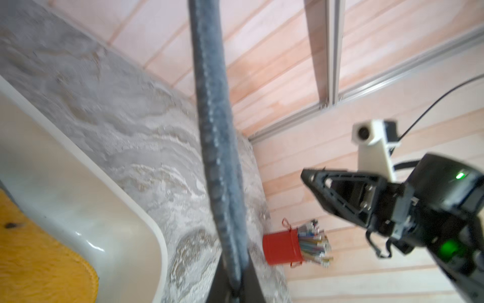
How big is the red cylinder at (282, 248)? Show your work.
True size ≈ 10.9 cm
Opposite edges: (264, 252), (299, 245)
Size in pixels = √((299 − 264)² + (252 − 245)²) = 36 px
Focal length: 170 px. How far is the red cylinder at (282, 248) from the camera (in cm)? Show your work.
Depth = focal length × true size ÷ size in pixels = 170 × 10.9 ÷ 36 = 51.5 cm
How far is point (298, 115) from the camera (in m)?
0.728
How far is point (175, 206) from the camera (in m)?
0.293
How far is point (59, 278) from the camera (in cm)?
13.8
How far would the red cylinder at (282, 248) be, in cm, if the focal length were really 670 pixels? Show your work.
Depth = focal length × true size ÷ size in pixels = 670 × 10.9 ÷ 36 = 202.9 cm
